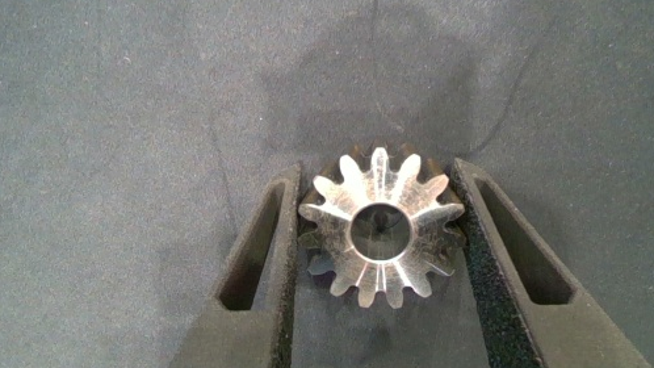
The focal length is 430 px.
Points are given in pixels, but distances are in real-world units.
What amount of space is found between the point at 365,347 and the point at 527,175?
0.075 meters

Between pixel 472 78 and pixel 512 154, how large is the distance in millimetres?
24

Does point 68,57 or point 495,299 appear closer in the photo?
point 495,299

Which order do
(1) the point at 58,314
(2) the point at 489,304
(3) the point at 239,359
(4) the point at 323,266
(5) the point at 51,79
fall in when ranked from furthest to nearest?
(1) the point at 58,314 → (5) the point at 51,79 → (4) the point at 323,266 → (2) the point at 489,304 → (3) the point at 239,359

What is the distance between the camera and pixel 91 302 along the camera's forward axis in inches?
5.88

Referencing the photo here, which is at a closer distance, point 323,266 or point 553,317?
point 553,317

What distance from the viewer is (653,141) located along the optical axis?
0.372 ft

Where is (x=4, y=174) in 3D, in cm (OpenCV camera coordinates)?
(-10.5, -0.3, 14.1)

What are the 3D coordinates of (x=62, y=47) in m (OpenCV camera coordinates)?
(-0.078, -0.040, 0.128)

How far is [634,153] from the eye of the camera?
0.115m

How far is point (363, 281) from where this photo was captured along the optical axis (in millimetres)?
109

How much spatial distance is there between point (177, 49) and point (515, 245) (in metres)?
0.104

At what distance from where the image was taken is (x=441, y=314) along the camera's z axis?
13.3 cm

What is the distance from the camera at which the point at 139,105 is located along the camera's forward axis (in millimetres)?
130

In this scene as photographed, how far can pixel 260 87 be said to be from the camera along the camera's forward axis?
0.406ft

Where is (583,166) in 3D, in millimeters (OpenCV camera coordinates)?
(72, -5, 117)

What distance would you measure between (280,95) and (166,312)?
0.084 metres

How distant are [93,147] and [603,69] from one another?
0.489 ft

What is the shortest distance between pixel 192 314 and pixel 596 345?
0.121 m

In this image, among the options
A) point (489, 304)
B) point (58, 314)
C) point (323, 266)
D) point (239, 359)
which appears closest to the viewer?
point (239, 359)

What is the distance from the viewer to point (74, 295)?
150 mm

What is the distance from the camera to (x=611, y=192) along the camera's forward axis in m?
0.118

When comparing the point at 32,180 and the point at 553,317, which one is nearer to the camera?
the point at 553,317
